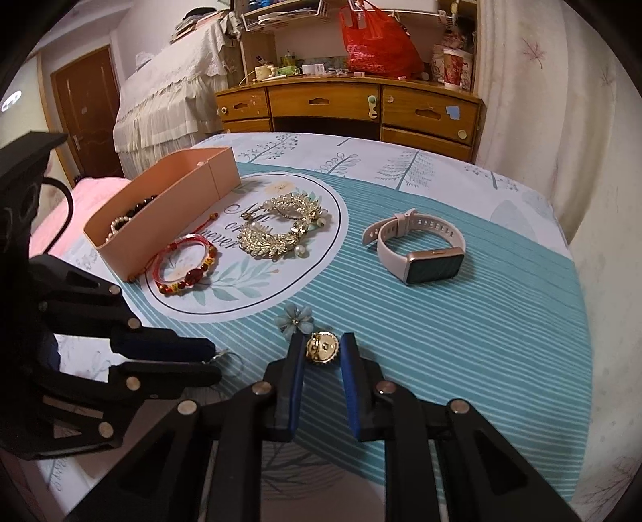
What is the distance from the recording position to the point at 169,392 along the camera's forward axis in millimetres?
96

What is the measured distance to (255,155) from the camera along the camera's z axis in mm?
324

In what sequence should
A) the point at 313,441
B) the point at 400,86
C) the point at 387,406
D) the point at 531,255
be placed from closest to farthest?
1. the point at 387,406
2. the point at 313,441
3. the point at 531,255
4. the point at 400,86

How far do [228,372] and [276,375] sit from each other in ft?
0.17

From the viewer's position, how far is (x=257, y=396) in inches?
2.90

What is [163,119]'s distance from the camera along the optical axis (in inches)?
40.09

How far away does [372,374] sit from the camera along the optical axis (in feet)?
0.30

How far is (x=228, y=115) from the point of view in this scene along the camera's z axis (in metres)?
0.97

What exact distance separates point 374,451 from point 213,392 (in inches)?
3.54

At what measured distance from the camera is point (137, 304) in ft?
0.53

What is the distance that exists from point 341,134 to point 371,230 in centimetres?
87.8

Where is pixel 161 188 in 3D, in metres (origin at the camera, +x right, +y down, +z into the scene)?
(-0.225, -0.124, 0.277)

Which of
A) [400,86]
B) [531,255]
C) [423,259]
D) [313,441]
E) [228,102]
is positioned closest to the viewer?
[313,441]

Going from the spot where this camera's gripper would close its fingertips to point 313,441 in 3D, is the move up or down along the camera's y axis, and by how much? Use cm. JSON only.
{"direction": "down", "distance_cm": 4.2}

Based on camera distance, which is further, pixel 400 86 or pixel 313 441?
pixel 400 86

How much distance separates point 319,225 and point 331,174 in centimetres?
9.8

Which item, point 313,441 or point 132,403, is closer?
point 132,403

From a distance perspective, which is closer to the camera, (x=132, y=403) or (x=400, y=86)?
(x=132, y=403)

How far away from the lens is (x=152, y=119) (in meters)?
1.06

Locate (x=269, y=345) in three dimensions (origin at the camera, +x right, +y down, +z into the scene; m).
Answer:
(-0.030, 0.039, 0.135)

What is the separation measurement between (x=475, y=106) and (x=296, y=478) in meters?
0.92

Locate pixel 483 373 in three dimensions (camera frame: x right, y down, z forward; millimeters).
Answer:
(92, 55, 110)

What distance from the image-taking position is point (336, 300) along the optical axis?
152 mm

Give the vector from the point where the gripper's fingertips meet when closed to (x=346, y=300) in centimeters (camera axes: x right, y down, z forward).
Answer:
(1.4, -2.2, 2.2)

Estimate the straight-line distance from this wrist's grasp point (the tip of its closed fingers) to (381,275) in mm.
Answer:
63

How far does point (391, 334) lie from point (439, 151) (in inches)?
32.81

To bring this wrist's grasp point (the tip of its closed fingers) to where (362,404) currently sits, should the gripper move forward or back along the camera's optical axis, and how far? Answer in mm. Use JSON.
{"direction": "back", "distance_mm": 55}
